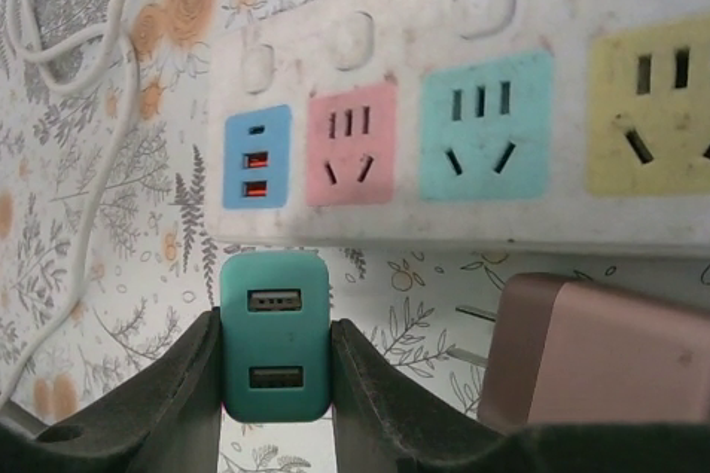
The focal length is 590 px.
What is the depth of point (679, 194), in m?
0.11
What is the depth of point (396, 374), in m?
0.10
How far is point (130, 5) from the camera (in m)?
0.33
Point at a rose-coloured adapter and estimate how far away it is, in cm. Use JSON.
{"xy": [611, 348], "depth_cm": 12.3}
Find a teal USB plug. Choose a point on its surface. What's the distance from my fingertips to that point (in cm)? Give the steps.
Where the fingertips would meet: pixel (278, 331), depth ≈ 14.9 cm
Teal USB plug: pixel (276, 333), depth ≈ 13.5 cm
Ahead = object depth - fingertip depth = 13.5 - 14.9 = -1.4 cm
Right of the fingertips ≈ 0.0 cm
Down from the fingertips ≈ -0.1 cm
Distance = √(ahead² + right² + down²) = √((-1.4)² + 0.0² + (-0.1)²) = 1.4 cm
